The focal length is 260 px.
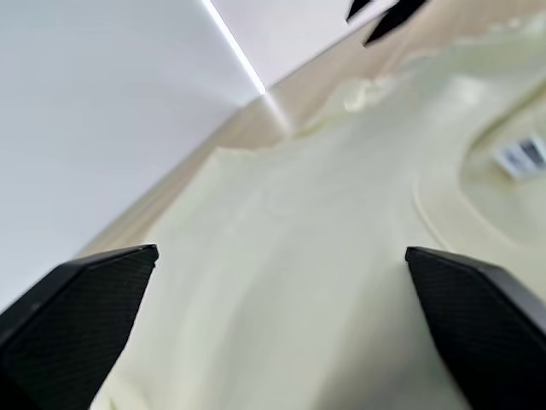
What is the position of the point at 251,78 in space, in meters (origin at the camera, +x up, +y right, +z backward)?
(0.477, -0.087, -0.865)

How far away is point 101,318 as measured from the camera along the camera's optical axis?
0.224 ft

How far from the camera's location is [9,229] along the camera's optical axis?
1.547 ft

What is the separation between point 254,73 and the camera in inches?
34.31

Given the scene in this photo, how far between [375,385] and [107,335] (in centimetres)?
9.8

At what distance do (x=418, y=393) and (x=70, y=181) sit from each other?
0.674 meters

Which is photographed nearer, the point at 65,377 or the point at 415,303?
the point at 65,377

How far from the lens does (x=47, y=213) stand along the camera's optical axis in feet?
1.679

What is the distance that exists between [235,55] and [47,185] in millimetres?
643

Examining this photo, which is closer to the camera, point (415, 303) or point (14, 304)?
point (14, 304)

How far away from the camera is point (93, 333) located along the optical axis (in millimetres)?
65

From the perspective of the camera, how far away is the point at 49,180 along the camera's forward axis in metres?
0.515

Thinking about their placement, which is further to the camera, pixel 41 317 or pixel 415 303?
pixel 415 303

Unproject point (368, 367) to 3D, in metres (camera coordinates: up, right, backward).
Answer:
(-0.062, 0.039, -0.110)

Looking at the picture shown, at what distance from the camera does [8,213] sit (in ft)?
1.542

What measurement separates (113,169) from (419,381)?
26.89 inches

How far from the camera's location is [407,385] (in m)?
0.096

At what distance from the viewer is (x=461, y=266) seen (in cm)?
6.9

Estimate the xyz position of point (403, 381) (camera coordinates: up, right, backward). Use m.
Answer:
(-0.061, 0.048, -0.098)

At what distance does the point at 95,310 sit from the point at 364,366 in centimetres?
10.3
